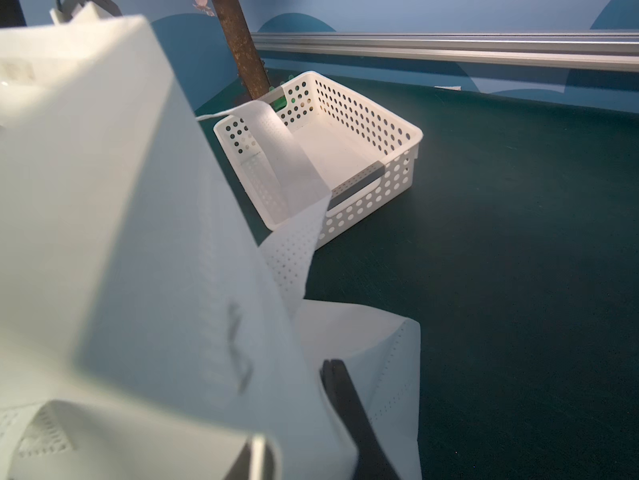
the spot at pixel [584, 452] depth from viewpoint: 21 cm.
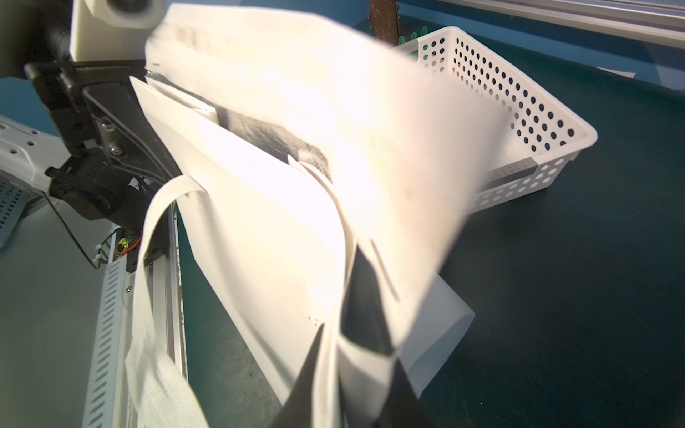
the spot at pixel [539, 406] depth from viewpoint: 20 cm.
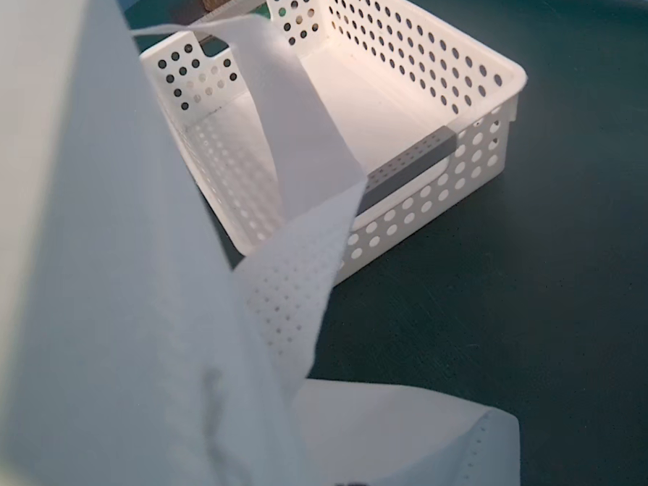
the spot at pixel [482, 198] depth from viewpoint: 38 cm.
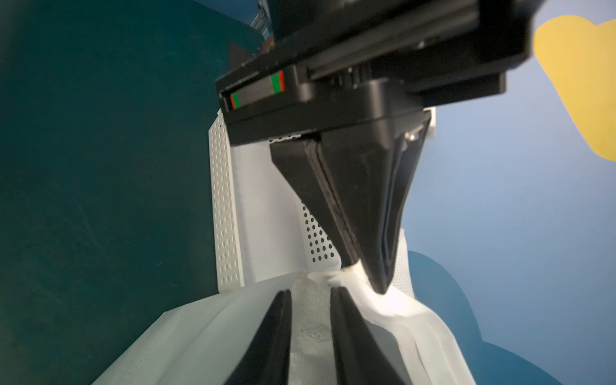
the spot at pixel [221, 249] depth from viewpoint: 33 cm.
